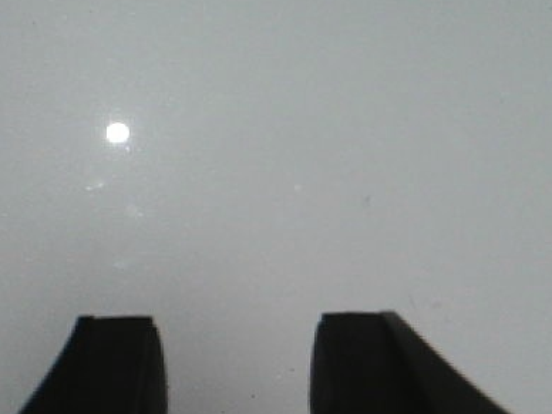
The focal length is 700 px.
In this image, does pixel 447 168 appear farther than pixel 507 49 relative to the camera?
No

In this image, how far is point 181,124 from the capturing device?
0.381 m

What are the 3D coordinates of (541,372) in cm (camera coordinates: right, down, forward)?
(12.1, 7.5, 33.8)

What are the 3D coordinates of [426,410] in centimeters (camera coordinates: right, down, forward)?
(1.8, 2.4, 8.6)

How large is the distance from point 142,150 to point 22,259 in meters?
0.085

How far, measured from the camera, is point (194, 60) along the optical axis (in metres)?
0.402

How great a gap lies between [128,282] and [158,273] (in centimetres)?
1.5

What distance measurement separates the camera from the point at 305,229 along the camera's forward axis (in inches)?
14.14

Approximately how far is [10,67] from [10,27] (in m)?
0.030

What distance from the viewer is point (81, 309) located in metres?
0.328

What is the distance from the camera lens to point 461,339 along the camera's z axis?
1.120ft

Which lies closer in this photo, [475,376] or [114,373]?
[114,373]

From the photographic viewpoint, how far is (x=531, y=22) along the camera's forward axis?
439 millimetres

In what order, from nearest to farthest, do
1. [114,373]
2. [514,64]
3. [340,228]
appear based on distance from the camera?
[114,373] < [340,228] < [514,64]

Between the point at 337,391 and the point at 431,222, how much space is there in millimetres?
283

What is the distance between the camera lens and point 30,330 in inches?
12.64

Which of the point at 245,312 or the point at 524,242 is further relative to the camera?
the point at 524,242

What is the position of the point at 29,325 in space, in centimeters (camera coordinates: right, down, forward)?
(-11.5, 5.5, 32.2)

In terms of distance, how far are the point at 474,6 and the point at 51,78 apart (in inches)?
10.23

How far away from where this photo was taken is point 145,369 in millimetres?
97

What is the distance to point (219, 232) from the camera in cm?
35.3

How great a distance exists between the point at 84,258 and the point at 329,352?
0.258m

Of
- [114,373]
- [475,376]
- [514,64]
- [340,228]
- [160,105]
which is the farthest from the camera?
[514,64]
